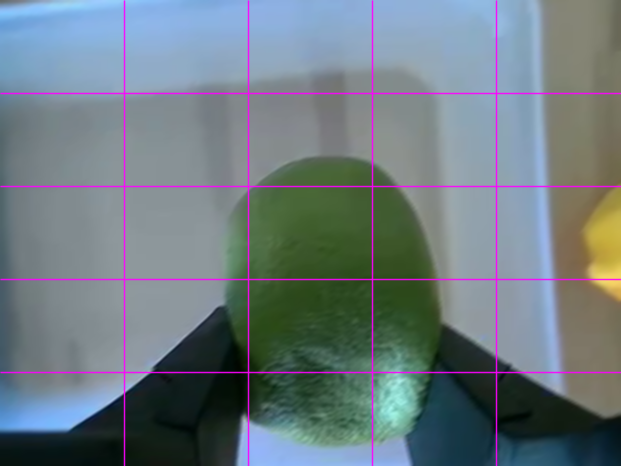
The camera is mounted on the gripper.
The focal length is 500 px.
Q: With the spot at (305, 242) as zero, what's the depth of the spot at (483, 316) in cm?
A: 9.9
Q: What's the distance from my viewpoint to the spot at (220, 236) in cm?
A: 18.0
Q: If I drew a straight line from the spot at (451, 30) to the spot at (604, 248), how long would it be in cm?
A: 8.8
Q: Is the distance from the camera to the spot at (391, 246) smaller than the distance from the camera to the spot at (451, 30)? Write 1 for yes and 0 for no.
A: 1
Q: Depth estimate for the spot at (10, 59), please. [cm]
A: 15.9
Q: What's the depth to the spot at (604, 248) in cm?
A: 16.0
